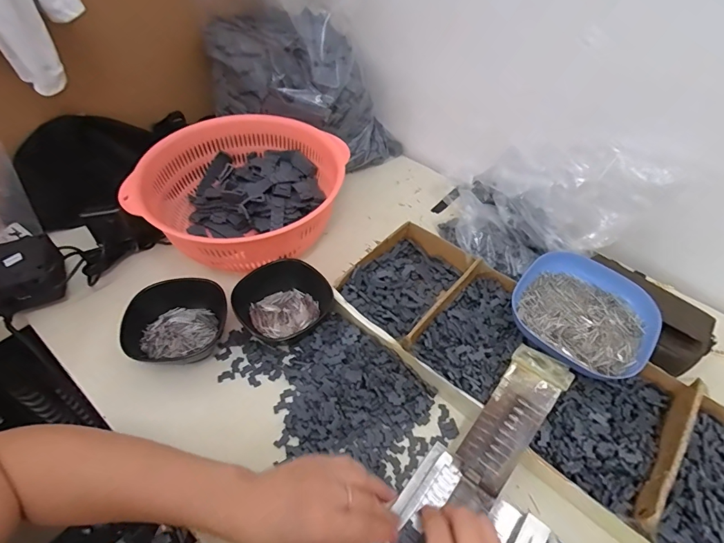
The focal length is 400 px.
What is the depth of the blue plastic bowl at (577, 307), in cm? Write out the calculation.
Opposite edges: (520, 277), (652, 354)
Real span ~ 17.3 cm
Span in the image = sqrt((652 - 520)**2 + (354 - 277)**2) = 153 px
Depth = focal length * real span / span in the image = 400 * 17.3 / 153 = 45.2 cm
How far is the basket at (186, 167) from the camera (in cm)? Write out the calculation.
Opposite edges: (118, 190), (340, 190)
Real span ~ 30.7 cm
Span in the image = 340 - 118 = 222 px
Depth = focal length * real span / span in the image = 400 * 30.7 / 222 = 55.3 cm
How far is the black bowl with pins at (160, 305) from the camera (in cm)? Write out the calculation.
Opposite edges: (121, 321), (225, 320)
Real span ~ 12.2 cm
Span in the image = sqrt((225 - 121)**2 + (321 - 320)**2) = 104 px
Depth = focal length * real span / span in the image = 400 * 12.2 / 104 = 46.9 cm
